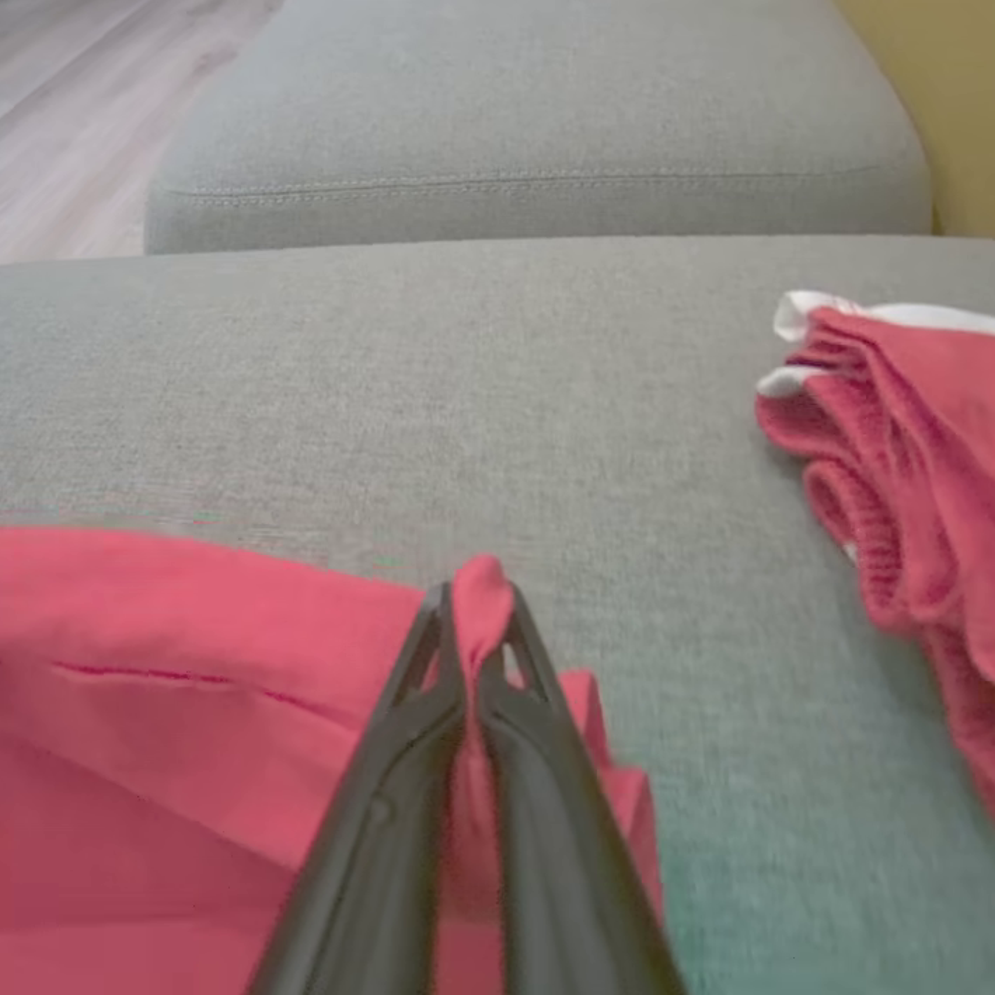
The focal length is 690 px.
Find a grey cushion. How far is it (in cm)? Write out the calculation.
Location: (428, 110)
Edges: (186, 120), (896, 101)
Span in pixels = √((896 - 186)² + (120 - 101)²) = 710 px
Real span ≈ 49.7 cm
Distance from the camera = focal length × real span / span in pixels = 690 × 49.7 / 710 = 48.3 cm
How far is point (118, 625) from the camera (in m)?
0.10
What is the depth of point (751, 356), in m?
0.24
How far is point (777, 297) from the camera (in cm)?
26.6
